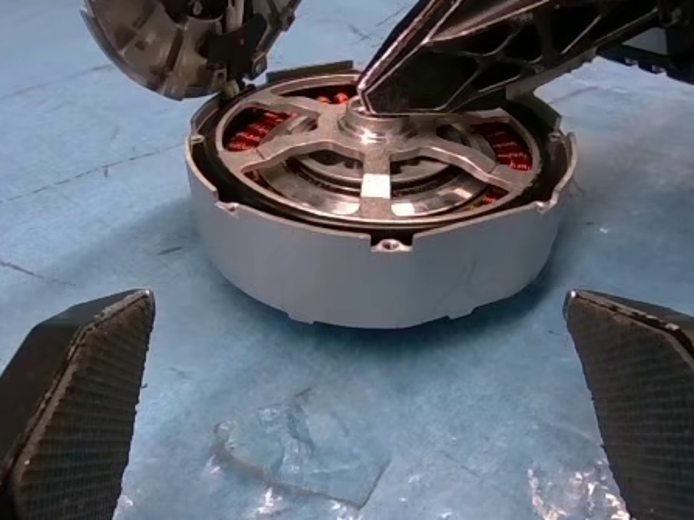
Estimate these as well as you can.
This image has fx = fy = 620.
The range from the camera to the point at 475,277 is 12.7 cm.
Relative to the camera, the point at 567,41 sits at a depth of 13.5 cm.
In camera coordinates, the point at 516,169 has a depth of 13.8 cm.
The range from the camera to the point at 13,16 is 32.6 cm.
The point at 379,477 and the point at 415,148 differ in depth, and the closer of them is the point at 379,477.
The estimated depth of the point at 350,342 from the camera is 14.1 cm.
